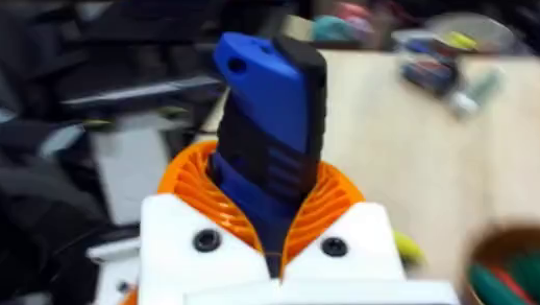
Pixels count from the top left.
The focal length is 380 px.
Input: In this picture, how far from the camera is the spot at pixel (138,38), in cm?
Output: 96.5 centimeters
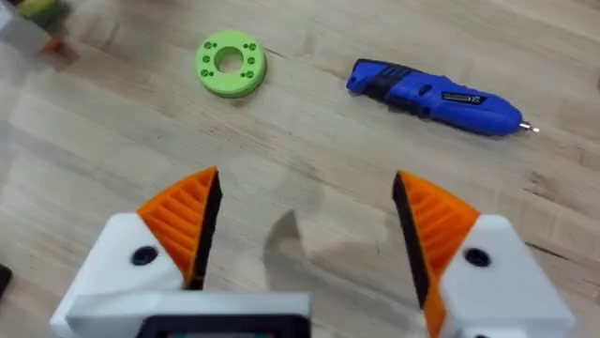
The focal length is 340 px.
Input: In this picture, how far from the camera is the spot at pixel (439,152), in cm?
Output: 42.2 centimeters
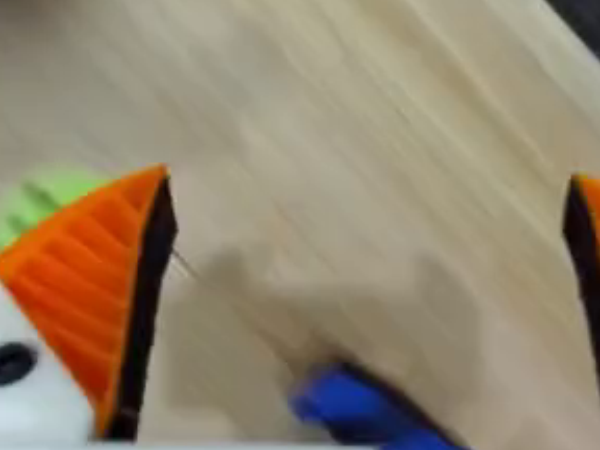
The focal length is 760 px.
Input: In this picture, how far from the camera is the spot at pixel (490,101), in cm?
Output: 52.5 centimeters
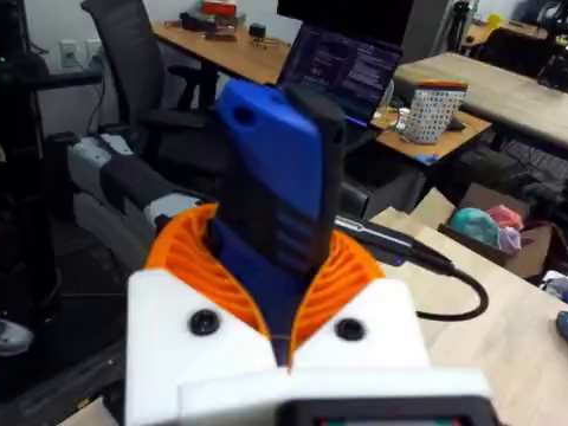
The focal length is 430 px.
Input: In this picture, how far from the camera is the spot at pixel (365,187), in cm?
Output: 144.7 centimeters
